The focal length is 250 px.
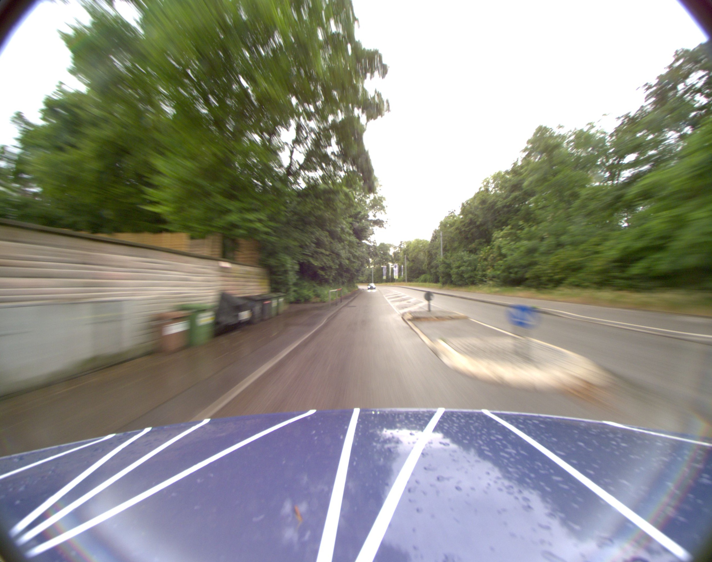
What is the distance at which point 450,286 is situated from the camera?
35648mm

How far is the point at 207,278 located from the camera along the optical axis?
756cm

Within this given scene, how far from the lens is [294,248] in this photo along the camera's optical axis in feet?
42.4

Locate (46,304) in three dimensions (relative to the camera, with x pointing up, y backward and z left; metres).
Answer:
(-0.30, -3.76, 4.68)

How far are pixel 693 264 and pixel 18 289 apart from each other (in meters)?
16.5

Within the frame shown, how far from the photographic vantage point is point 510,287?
2260 cm

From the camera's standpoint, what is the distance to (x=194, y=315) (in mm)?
6002

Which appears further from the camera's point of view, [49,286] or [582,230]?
[582,230]

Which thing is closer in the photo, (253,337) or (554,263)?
(253,337)

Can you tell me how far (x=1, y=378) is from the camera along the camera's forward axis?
328cm

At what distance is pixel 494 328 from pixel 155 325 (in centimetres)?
986

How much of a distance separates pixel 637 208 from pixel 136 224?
94.0 feet

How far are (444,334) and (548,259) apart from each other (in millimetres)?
13914

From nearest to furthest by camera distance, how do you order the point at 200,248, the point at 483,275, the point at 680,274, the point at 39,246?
the point at 39,246 < the point at 680,274 < the point at 200,248 < the point at 483,275

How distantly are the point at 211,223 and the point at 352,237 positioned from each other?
69.0 feet

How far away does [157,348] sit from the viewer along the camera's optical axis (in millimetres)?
5419

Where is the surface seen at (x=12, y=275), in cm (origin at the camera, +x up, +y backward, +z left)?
(12, -341, 470)

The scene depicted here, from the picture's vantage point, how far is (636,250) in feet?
35.0

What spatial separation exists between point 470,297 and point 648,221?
38.7ft

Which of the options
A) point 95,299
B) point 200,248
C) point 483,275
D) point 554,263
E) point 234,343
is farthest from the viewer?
point 483,275

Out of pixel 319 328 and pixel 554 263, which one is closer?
pixel 319 328

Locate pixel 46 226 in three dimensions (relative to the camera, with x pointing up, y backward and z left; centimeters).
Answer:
(454, -1999, 2490)

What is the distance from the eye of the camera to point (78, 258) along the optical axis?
4205mm
